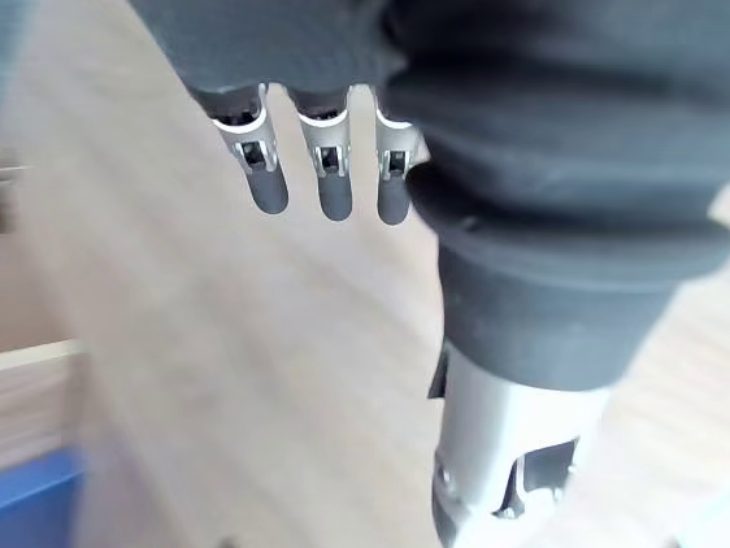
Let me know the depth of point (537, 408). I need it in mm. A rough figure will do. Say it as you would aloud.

sixty-three millimetres

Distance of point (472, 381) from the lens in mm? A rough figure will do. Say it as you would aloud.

sixty-seven millimetres

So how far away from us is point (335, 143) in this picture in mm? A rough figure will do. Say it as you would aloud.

one hundred forty-eight millimetres

